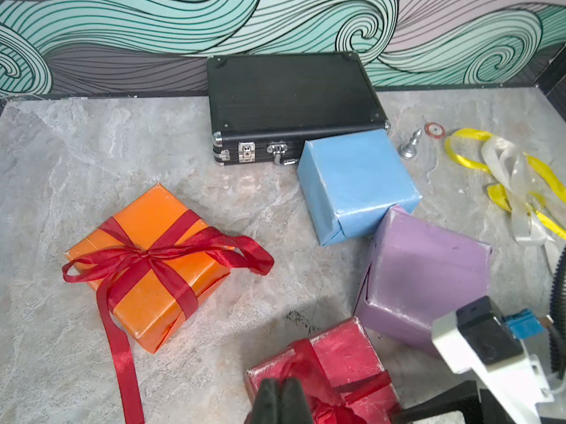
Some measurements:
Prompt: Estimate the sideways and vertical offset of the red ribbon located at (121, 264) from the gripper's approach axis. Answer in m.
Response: 0.169 m to the left; 0.100 m down

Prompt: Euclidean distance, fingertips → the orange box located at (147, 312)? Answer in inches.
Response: 10.1 in

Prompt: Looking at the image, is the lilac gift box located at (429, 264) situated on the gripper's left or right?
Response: right

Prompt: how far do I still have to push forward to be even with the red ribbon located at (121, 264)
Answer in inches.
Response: 8.2 in

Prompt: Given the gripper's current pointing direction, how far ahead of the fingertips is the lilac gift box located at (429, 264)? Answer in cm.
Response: 23.5 cm

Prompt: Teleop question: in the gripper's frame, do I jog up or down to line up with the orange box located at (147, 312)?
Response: down

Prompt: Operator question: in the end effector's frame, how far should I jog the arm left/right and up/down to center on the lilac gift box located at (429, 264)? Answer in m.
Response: 0.183 m to the right; 0.119 m down

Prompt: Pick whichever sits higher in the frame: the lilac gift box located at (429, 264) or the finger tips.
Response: the lilac gift box located at (429, 264)

